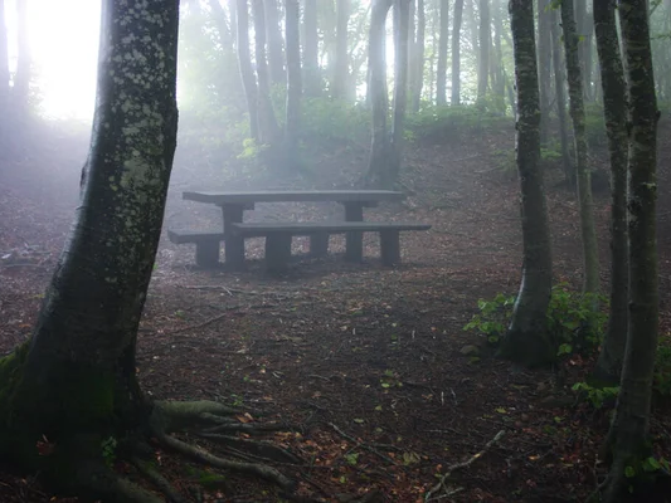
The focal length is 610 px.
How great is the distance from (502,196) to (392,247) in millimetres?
5966

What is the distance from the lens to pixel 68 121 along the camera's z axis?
2235 cm

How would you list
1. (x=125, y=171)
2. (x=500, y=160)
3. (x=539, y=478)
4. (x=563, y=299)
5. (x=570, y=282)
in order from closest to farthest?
(x=125, y=171) < (x=539, y=478) < (x=563, y=299) < (x=570, y=282) < (x=500, y=160)

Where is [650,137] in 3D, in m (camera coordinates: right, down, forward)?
(2.06, -0.75, 4.02)

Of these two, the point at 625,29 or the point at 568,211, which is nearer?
the point at 625,29

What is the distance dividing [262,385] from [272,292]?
2.92 meters

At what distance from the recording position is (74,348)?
3670mm

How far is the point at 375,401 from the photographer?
5.52 meters

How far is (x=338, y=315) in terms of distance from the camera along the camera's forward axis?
741 centimetres

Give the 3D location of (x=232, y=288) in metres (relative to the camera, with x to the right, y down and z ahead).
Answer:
(-1.44, 0.52, 8.56)

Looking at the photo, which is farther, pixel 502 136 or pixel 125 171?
pixel 502 136

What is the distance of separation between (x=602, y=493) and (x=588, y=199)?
12.5 ft

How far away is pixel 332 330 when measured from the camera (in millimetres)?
6941

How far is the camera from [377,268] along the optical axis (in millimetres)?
10320

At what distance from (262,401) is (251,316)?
7.12 ft

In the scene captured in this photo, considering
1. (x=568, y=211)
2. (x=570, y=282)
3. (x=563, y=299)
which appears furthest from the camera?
(x=568, y=211)

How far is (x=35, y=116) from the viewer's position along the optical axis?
20855mm

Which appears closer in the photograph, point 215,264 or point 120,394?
point 120,394

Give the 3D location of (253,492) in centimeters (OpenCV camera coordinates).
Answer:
(-53, 156, 399)

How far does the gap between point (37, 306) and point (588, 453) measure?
6.09 m

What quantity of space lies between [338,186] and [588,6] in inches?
842

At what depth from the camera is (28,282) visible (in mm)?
9013

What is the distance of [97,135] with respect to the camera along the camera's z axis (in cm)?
368
